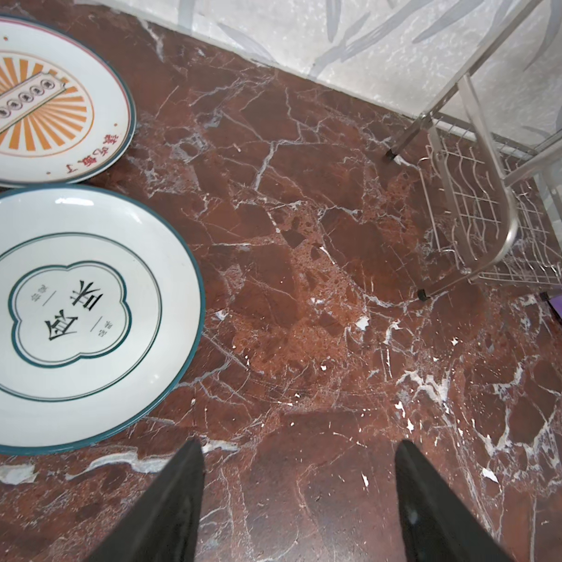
Viewed in portrait after an anticlockwise quarter-turn, does the ringed white plate located at 44,305 lie toward the bottom or top?
Answer: bottom
Where should a highlight box go to cover the dish rack located at 503,242, left or right?
Answer: right
